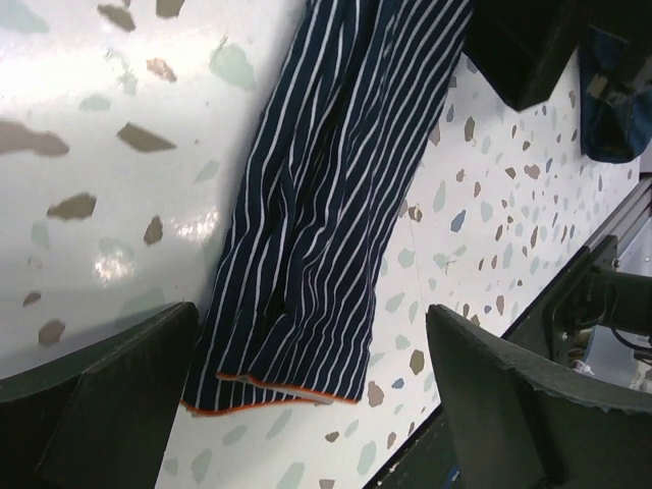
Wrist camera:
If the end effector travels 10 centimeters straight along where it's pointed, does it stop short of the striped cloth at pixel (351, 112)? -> no
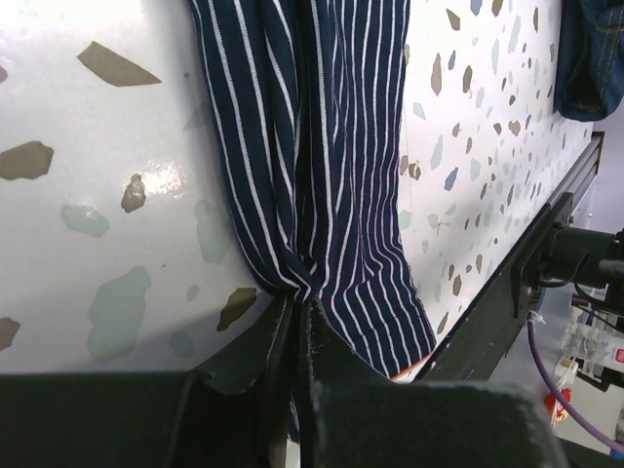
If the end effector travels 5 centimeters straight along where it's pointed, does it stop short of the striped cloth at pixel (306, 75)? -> no
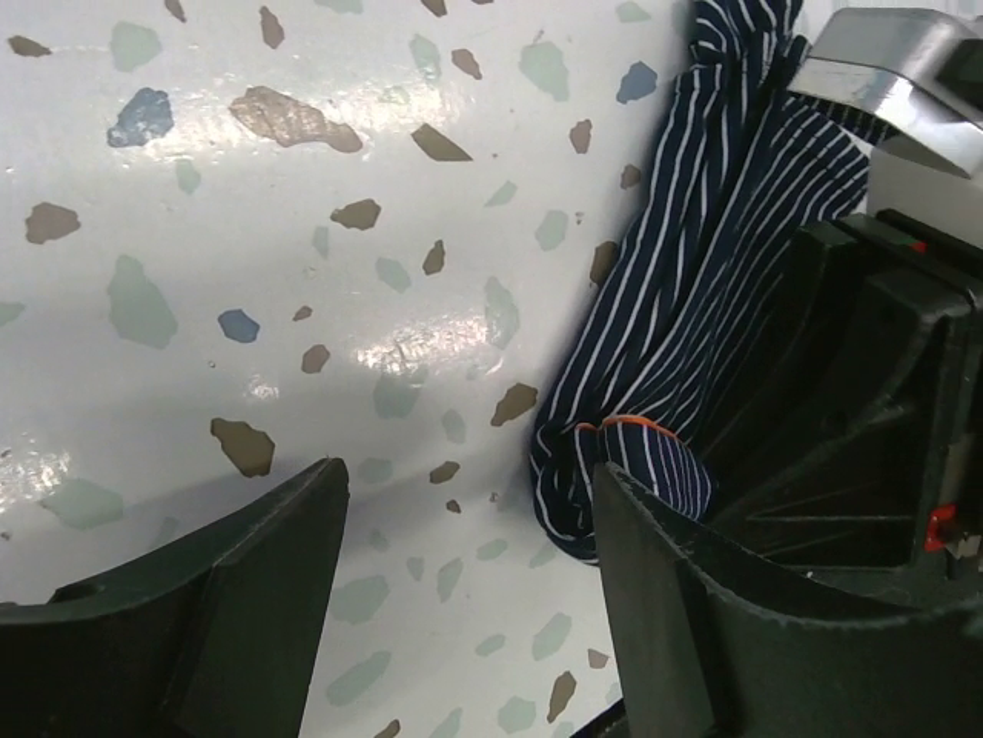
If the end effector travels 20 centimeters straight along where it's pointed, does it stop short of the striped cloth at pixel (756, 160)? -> no
